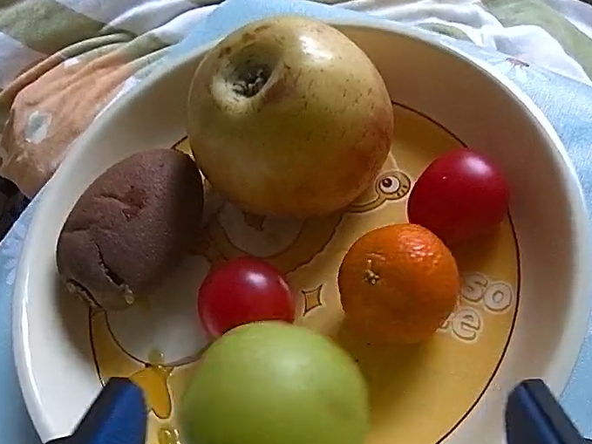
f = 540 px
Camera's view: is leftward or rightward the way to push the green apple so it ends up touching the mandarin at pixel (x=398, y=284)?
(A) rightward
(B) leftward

(A)

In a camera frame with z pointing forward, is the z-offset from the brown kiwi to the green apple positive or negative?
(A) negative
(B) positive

(A)

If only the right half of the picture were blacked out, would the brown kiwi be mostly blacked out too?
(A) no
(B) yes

(A)

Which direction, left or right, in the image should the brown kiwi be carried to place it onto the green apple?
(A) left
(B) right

(B)

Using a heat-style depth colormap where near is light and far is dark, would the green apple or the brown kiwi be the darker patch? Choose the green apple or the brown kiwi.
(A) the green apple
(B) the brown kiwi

(B)

